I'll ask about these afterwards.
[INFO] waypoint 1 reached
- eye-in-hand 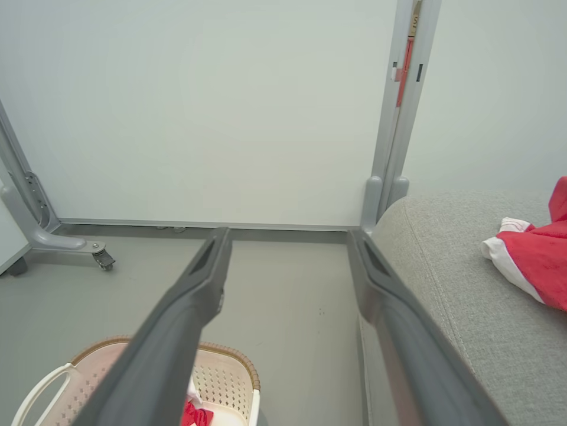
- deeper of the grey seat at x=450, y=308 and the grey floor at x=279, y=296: grey floor
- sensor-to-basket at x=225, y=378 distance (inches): 18.1
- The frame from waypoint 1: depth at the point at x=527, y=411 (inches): 7.7
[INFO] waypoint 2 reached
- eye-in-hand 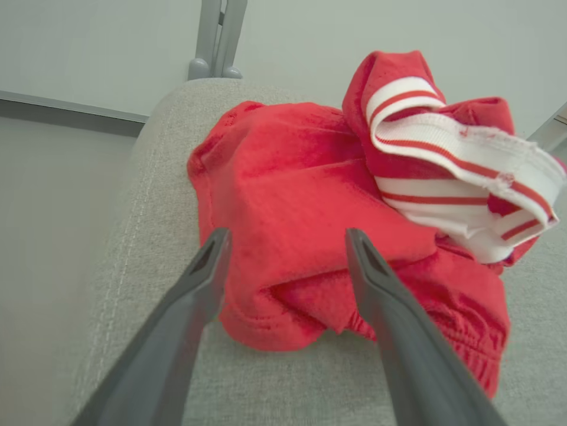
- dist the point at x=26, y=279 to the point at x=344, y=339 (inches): 20.0
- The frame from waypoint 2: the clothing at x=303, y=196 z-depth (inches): 5.3
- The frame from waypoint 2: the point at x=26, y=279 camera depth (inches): 16.9
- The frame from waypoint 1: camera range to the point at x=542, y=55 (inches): 22.9
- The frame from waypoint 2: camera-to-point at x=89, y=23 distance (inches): 19.7
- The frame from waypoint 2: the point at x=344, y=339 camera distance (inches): 6.3
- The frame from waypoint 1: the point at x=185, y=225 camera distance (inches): 34.0
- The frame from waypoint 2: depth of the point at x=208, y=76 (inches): 23.8
